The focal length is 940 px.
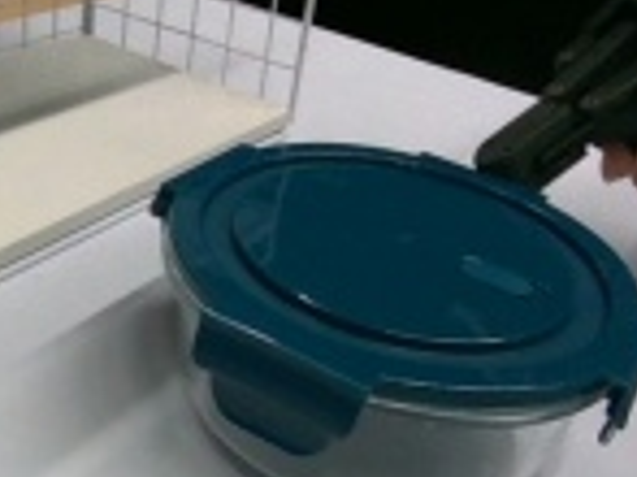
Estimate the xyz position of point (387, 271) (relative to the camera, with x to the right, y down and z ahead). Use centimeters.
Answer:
(1.9, 0.9, 27.9)

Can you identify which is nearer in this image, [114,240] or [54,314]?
[54,314]

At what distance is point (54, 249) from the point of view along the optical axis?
0.381m

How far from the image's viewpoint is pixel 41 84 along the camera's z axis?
0.501 metres

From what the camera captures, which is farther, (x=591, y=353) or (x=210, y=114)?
(x=210, y=114)

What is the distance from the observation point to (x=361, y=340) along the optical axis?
0.818ft

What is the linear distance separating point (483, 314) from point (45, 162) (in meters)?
0.236

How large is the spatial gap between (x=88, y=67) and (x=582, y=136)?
0.950ft

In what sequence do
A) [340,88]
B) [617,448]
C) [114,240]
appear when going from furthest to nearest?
1. [340,88]
2. [114,240]
3. [617,448]

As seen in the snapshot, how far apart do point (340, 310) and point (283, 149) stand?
0.329 ft

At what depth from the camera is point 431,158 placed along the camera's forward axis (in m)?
0.353

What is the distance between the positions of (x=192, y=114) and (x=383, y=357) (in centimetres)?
28.8

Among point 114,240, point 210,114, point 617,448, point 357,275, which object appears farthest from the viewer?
point 210,114

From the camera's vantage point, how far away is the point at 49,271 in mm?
370

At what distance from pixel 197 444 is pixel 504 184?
0.144 m

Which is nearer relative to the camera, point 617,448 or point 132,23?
point 617,448

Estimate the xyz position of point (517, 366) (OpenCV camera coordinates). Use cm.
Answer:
(5.0, 3.3, 25.1)

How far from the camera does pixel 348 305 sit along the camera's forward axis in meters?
0.258

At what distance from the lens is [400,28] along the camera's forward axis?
2.930 feet

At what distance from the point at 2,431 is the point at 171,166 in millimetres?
186

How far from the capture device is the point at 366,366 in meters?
0.237

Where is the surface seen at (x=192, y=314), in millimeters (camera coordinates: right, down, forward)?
(-34, 20, 251)

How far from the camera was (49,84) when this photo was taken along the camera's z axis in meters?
0.503
